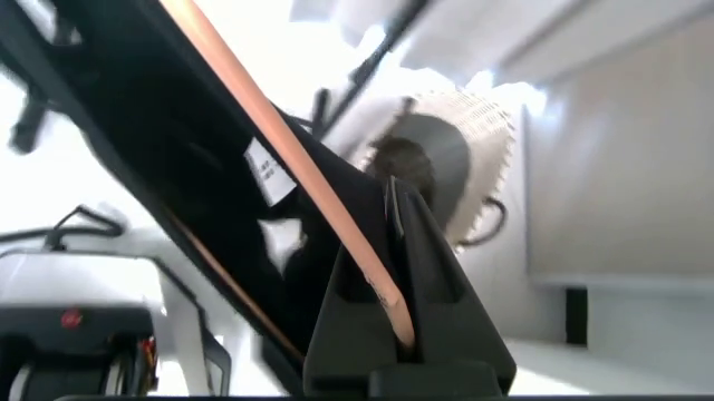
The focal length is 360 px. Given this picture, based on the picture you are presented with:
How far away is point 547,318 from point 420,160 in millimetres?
786

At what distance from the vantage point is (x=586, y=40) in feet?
3.66

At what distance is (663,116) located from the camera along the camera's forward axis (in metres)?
1.03

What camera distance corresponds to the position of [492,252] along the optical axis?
4.278 feet

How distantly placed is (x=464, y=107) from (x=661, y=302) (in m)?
0.84

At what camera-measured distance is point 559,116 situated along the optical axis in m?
1.34

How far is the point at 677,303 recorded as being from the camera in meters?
1.02

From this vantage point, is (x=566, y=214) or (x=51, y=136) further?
(x=566, y=214)

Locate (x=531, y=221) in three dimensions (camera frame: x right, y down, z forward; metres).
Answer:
(0.660, 0.083, 1.366)

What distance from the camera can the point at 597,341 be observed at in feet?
3.99

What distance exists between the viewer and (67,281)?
0.73 metres

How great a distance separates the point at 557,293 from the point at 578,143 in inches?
22.20

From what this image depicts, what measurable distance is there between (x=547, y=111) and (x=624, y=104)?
0.906 feet

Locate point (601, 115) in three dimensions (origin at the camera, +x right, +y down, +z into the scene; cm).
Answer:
(81.2, -27.7, 119.5)

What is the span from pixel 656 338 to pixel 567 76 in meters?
0.91

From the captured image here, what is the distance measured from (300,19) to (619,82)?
3.402 ft

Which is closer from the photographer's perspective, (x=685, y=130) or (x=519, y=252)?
(x=685, y=130)

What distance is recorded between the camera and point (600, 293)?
4.066 ft

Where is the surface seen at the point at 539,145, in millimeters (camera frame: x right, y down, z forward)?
(702, -206, 1392)

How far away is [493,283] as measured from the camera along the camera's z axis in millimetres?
1290
